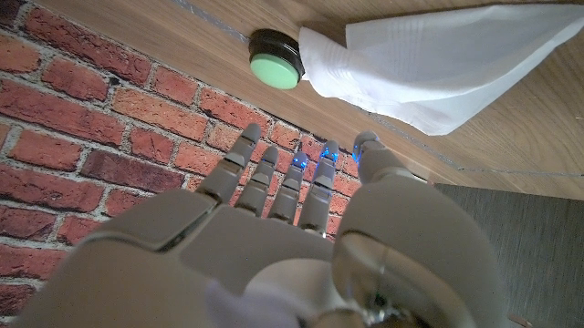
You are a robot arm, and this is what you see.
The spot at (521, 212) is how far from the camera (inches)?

Around 52.9 in.

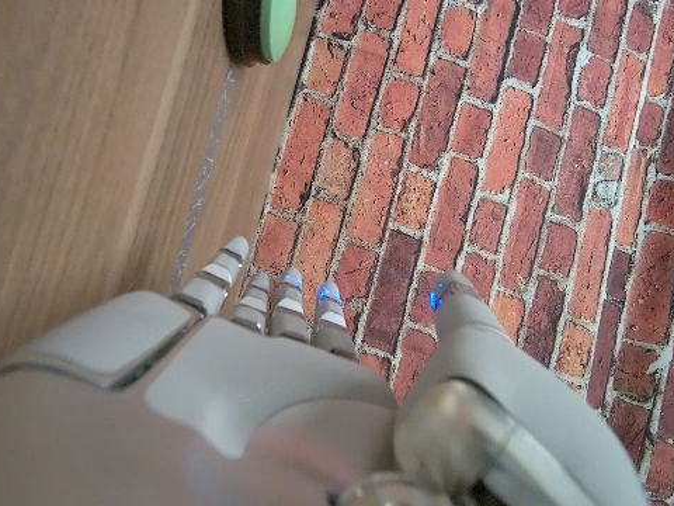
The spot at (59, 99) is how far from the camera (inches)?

Around 4.4 in.

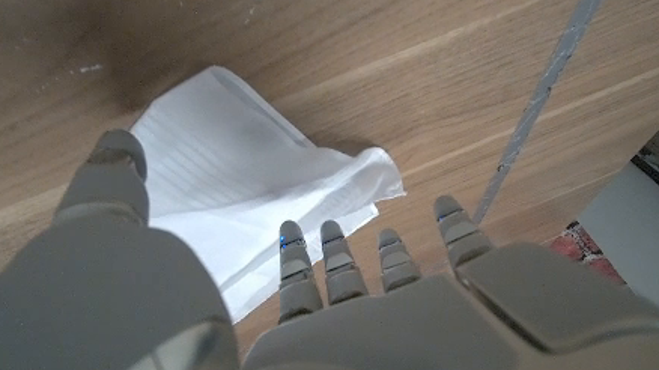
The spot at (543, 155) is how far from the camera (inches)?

Around 14.0 in.

